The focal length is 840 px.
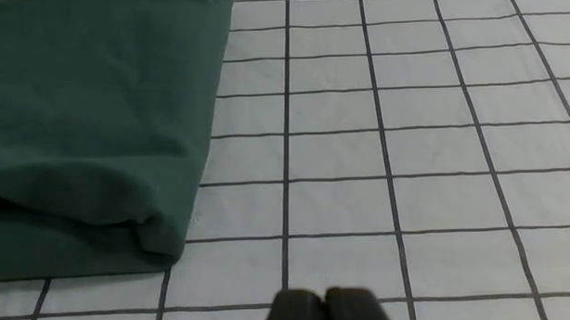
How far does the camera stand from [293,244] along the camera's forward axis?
1.179 ft

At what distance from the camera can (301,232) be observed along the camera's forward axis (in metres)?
0.365

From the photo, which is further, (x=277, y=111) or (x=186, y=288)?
(x=277, y=111)

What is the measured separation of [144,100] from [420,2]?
0.223m

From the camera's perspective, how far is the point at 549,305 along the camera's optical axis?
323mm

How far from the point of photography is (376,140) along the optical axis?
1.374ft

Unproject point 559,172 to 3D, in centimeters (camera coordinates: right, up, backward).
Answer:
(12.7, -0.6, -39.0)

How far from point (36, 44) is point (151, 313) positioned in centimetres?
18.7

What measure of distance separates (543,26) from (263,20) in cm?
17.3

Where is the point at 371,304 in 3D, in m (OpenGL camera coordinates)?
(0.011, -0.019, -0.109)

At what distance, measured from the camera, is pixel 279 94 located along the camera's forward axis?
459mm

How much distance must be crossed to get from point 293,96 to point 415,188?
10.1 cm

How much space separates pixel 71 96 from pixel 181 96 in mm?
54

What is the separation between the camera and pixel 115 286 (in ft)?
1.131

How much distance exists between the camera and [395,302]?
1.077 feet

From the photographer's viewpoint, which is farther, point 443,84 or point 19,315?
point 443,84

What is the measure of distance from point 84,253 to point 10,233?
0.031 m

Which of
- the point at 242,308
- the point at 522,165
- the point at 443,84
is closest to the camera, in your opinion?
the point at 242,308

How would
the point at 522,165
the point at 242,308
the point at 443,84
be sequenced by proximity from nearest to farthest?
1. the point at 242,308
2. the point at 522,165
3. the point at 443,84

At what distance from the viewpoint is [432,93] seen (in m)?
0.453

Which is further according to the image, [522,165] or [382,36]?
[382,36]

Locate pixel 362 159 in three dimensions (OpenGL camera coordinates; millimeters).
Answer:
(38, 0, -406)

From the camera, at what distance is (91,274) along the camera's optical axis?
0.350 metres
